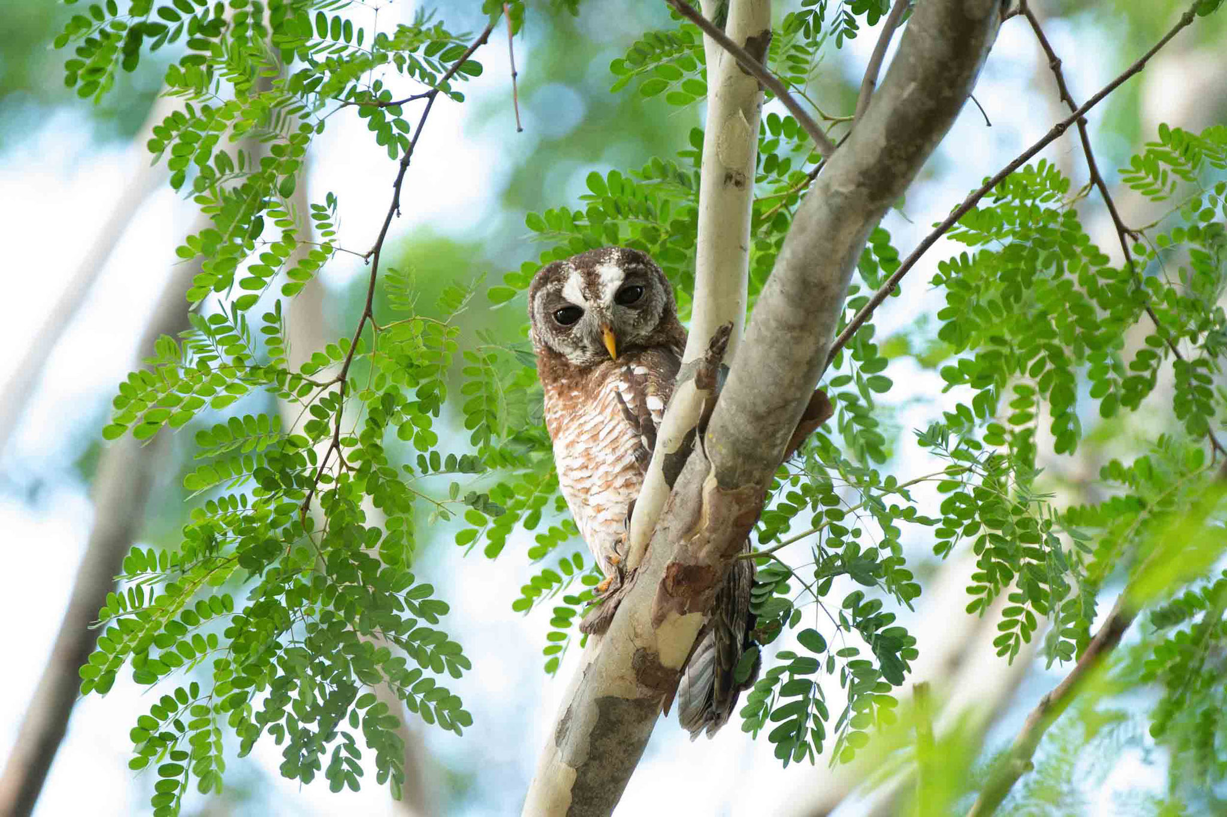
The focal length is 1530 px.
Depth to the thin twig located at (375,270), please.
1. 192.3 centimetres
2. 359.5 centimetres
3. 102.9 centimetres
3.
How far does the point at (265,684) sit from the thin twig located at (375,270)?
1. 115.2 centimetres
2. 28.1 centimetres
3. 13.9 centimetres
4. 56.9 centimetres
2.
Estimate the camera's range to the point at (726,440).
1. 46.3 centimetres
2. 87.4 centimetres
2.
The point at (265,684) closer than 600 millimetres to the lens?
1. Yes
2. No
2.
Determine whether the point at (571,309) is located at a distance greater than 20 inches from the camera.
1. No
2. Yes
2.
